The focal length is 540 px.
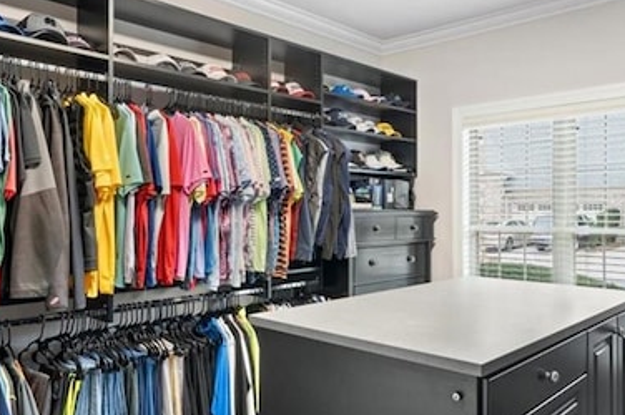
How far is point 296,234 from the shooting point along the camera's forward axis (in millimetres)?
3077

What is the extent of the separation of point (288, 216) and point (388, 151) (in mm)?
1517

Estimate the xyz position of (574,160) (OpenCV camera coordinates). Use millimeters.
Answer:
(1698, -307, 3344)

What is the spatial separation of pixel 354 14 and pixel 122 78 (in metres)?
1.73

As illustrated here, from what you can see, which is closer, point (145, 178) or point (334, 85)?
point (145, 178)

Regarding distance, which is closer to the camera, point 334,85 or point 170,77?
point 170,77

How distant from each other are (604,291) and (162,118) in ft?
6.66

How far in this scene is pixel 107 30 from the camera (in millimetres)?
2472

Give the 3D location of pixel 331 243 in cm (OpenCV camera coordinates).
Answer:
(12, 21, 319)

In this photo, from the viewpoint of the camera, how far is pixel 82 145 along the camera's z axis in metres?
2.31

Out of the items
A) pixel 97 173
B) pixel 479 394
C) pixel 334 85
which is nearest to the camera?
pixel 479 394

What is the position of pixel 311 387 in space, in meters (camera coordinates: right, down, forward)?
(0.00, 0.47, 1.42)

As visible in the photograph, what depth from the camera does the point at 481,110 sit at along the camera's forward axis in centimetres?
375

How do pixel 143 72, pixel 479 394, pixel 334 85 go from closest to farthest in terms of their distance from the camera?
pixel 479 394, pixel 143 72, pixel 334 85

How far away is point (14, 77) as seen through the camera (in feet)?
7.95

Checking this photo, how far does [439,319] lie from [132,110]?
1.69 m

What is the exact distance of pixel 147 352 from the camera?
247cm

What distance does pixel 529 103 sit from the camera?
137 inches

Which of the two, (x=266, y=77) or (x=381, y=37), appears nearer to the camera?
(x=266, y=77)

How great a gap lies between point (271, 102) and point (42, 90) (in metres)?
1.24

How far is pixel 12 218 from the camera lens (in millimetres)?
2092

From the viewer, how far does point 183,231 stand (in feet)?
8.37

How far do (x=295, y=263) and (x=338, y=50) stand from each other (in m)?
1.78
